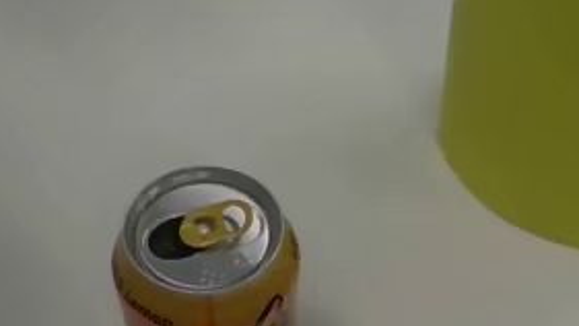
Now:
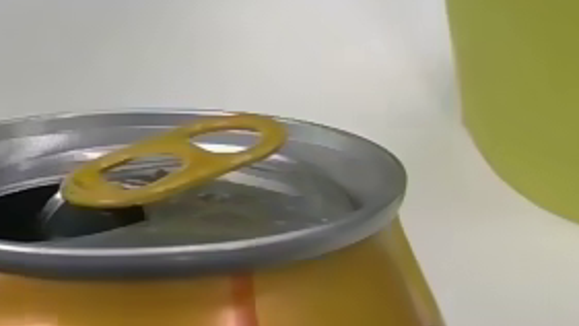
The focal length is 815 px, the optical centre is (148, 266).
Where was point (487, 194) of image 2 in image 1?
[449, 192]
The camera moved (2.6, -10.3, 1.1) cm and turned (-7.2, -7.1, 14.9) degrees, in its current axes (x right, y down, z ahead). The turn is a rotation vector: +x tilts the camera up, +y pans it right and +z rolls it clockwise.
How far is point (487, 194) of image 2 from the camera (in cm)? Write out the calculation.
In image 1: (449, 192)
Lens distortion: small
Without the rotation = (449, 192) rotated by (7.2, 7.1, -14.9) degrees = (533, -15)
Shift in y = -15 - 194 = -209 px
Pixels from centre = -15 - 266 = -281 px
Depth = (focal length · move down - pixels from centre · move ahead) / shift = (815 · (-10.3) - (-281) · 1.1) / (-209) = (-8394.5 - (-309.1)) / (-209) = -8085.4 / (-209) = 38.7 cm
